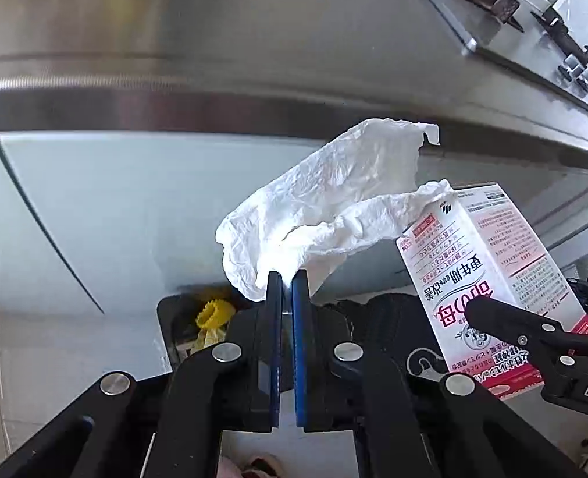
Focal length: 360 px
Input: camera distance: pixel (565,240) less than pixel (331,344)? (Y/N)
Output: N.
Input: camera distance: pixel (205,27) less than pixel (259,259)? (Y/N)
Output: N.
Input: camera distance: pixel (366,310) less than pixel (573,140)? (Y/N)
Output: N.
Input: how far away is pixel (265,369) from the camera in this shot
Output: Roughly 7.9 centimeters.
